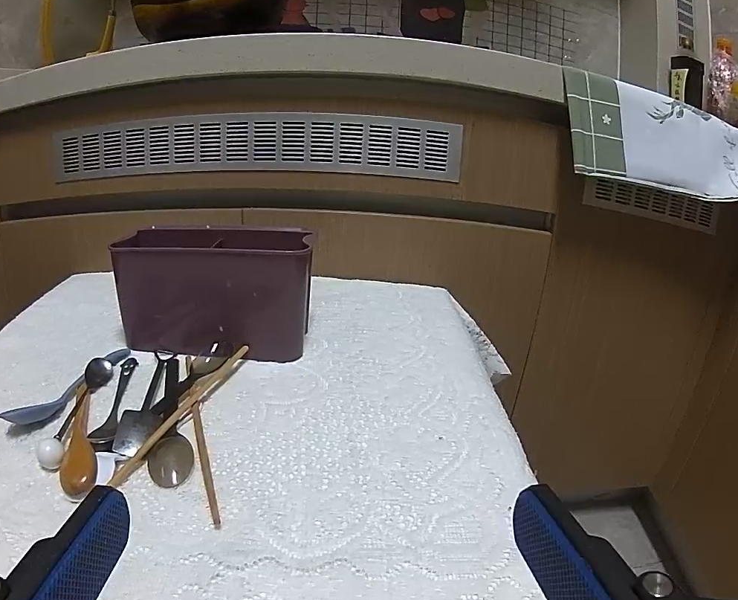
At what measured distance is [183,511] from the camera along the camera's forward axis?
23.3 centimetres

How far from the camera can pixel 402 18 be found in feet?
3.305

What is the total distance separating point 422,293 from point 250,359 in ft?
0.914

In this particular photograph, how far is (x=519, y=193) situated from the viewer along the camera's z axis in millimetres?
612

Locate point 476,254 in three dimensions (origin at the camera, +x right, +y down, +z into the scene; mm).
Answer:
(153, -66, 640)

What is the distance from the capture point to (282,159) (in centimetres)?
58.5

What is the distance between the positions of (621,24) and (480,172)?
93.3 centimetres

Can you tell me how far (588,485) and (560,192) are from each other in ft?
1.984

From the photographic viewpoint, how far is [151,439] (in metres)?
0.277

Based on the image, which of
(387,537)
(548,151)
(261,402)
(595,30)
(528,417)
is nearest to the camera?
(387,537)

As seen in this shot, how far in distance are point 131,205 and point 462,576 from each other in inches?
24.89

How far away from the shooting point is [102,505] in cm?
8.5

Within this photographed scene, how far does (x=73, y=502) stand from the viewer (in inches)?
8.69

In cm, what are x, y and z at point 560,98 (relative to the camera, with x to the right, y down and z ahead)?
(26.3, -27.7, 54.1)

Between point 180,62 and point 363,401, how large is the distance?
0.483 m

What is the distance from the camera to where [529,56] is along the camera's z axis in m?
1.046

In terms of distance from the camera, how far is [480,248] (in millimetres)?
636

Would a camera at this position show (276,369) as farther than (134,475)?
Yes

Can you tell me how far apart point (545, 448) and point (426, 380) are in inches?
20.06

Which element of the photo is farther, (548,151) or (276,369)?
(548,151)

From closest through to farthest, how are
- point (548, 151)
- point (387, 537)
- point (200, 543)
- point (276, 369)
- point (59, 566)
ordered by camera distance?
point (59, 566), point (200, 543), point (387, 537), point (276, 369), point (548, 151)

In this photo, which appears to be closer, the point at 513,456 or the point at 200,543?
the point at 200,543

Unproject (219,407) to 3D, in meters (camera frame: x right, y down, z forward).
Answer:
(-0.117, 0.083, 0.337)
